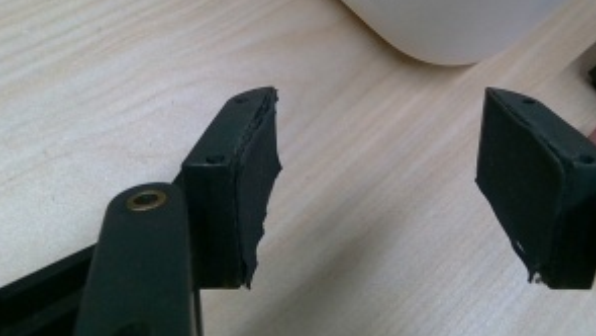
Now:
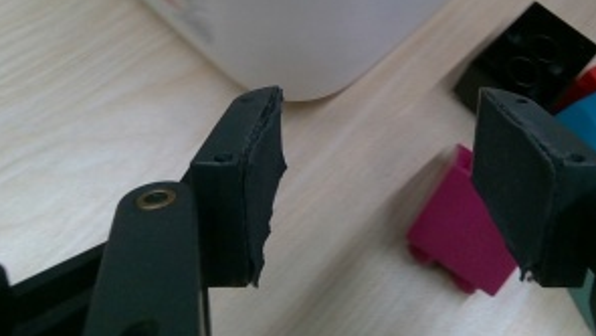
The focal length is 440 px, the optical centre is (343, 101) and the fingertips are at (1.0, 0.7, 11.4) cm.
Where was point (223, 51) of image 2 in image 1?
[390, 2]
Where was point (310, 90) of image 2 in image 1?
[457, 55]
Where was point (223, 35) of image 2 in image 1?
out of view
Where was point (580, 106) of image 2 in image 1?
out of view
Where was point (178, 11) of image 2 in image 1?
out of view
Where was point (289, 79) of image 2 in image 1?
[438, 42]
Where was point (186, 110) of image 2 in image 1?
[327, 62]
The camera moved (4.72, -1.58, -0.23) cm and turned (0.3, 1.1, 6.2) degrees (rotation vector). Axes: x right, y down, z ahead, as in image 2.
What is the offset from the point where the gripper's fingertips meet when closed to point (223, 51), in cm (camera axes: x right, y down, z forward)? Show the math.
In image 1: (390, 2)
Lens distortion: small
Without the rotation = (390, 2) rotated by (-0.3, -1.1, -6.2) degrees = (371, 1)
Disparity in x = 371 − 223 = 148 px
Pixels from centre = 371 − 343 = 28 px
Depth = (focal length × move right − pixels from centre × move ahead) / disparity = (440 × 4.72 − 28 × (-0.23)) / 148 = (2076.8 − (-6.44)) / 148 = 2083.24 / 148 = 14.1 cm
Right of the camera = (x − centre x) × depth / focal length = (223 − 343) × 14.1 / 440 = -3.8 cm
Down from the camera = (y − centre y) × depth / focal length = (51 − 101) × 14.1 / 440 = -1.6 cm
Offset = (right, down, depth) − fingertips = (-3.8, -1.6, 14.1) − (1.0, 0.7, 11.4) = (-4.8, -2.3, 2.7) cm
If I closed now, would that point be between the fingertips? no
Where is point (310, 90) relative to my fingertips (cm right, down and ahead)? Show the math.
In image 1: (457, 55)
Lens distortion: small
Without the rotation = (457, 55) rotated by (-0.3, -1.1, -6.2) degrees = (443, 46)
Disparity in x = 443 − 310 = 133 px
Pixels from centre = 443 − 343 = 100 px
Depth = (focal length × move right − pixels from centre × move ahead) / disparity = (440 × 4.72 − 100 × (-0.23)) / 133 = (2076.8 − (-23)) / 133 = 2099.8 / 133 = 15.8 cm
Right of the camera = (x − centre x) × depth / focal length = (310 − 343) × 15.8 / 440 = -1.2 cm
Down from the camera = (y − centre y) × depth / focal length = (90 − 101) × 15.8 / 440 = -0.4 cm
Offset = (right, down, depth) − fingertips = (-1.2, -0.4, 15.8) − (1.0, 0.7, 11.4) = (-2.2, -1.1, 4.4) cm
If I closed now, would that point be between the fingertips? no
